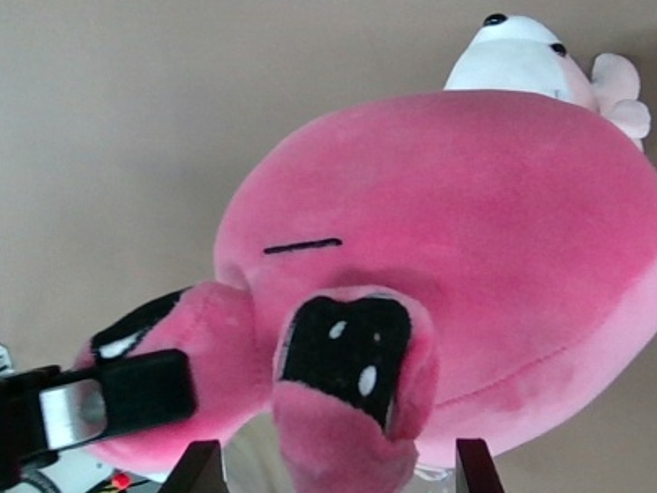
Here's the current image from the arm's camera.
I need to point straight at the small pale plush animal seen at [516, 55]. How much left/right, how much up/down?

right: 95 mm, then up: 142 mm

Does reaching the pink toy seen at [448, 263] mean moving the hand left or right?

right

How far is the pink toy seen at [448, 263] beyond where the jaws currently end, along the gripper axis?

25 mm

After going 340 mm forward, am I still short of the small pale plush animal seen at [516, 55]? Yes or no?

no

